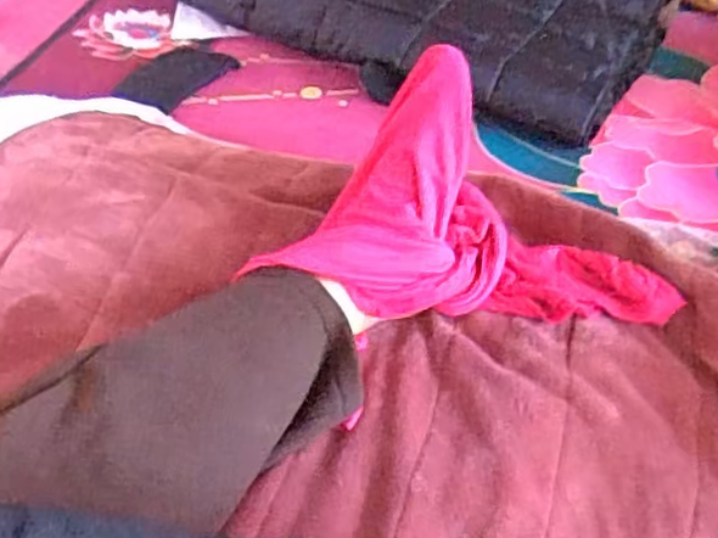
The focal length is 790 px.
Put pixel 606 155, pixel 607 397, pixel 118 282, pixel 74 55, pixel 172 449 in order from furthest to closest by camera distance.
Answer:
pixel 74 55, pixel 606 155, pixel 118 282, pixel 607 397, pixel 172 449

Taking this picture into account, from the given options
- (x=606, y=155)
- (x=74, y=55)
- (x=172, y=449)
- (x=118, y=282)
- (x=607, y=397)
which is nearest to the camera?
(x=172, y=449)

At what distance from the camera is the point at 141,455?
0.477m

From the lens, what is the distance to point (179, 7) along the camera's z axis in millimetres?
1057

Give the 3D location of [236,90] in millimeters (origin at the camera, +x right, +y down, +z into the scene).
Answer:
(-145, -212, 965)

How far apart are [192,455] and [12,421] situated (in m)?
0.105

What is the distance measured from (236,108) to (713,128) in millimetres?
554

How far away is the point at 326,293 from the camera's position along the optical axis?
23.70 inches

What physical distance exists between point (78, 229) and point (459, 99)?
1.140ft

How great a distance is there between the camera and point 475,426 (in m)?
0.567

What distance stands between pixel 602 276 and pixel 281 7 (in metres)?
0.573

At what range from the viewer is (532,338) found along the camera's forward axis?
2.035 feet

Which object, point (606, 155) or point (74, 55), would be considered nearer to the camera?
point (606, 155)

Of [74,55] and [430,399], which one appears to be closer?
[430,399]

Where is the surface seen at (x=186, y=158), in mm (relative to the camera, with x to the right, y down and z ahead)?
(-171, -109, 807)

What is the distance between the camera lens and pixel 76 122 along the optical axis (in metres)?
0.829

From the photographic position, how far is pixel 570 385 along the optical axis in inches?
23.15

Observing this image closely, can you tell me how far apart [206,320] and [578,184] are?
1.511ft

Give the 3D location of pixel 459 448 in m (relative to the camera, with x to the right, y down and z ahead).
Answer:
(0.072, 0.128, 0.555)

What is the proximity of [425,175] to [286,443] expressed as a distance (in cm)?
23.1

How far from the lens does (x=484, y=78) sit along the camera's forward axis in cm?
88.7

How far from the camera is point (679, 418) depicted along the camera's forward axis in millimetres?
568

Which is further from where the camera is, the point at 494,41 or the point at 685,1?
the point at 685,1
